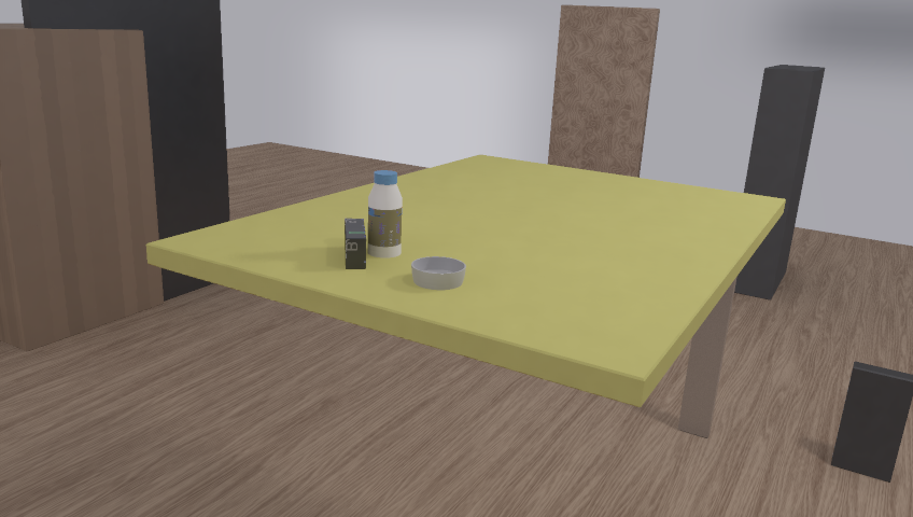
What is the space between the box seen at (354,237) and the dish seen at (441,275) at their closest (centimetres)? 6.4 cm
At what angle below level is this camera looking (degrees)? 18°
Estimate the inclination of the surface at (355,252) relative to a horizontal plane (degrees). 90°
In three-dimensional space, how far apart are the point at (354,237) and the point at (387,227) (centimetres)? 6.0 cm
